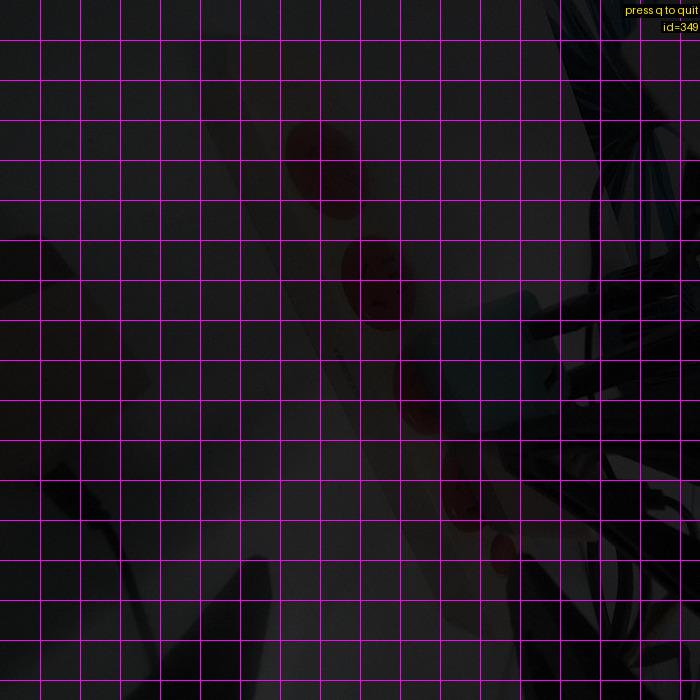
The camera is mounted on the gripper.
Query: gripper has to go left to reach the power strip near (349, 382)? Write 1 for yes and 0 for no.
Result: 1
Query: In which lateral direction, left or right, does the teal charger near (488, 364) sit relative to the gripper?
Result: right
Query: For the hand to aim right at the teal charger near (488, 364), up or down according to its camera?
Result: up
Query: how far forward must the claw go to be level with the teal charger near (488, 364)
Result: approx. 57mm
